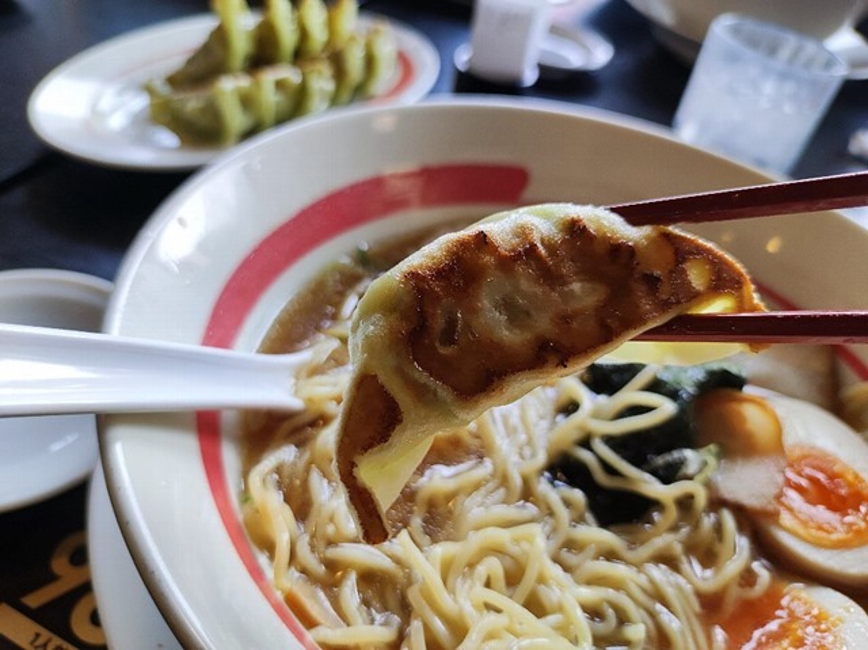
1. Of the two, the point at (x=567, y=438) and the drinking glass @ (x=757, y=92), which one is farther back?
The drinking glass @ (x=757, y=92).
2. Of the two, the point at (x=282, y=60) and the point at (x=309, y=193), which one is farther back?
The point at (x=282, y=60).
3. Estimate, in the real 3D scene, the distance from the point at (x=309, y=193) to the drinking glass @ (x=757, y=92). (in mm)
225 mm.
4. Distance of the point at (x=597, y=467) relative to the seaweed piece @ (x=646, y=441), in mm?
19 mm.
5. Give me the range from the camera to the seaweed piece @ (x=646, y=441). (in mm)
345 mm.
